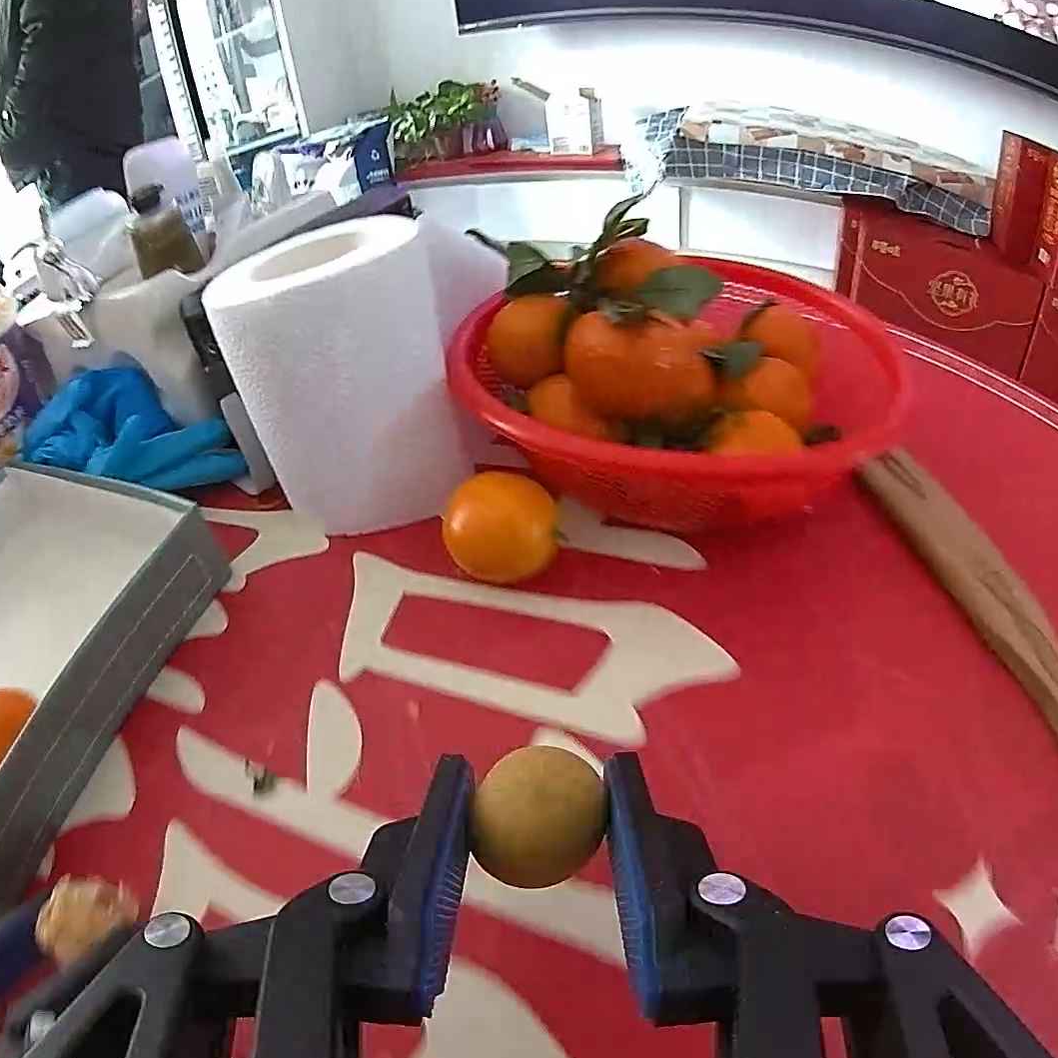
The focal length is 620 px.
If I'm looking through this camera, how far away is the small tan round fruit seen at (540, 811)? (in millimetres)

Roughly 98 mm from the viewpoint.

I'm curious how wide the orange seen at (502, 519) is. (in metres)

0.035 m, roughly.

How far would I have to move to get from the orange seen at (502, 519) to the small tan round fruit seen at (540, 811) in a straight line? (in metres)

They're about 0.102 m apart.

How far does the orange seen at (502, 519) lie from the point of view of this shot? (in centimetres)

It's 18.0 cm away.

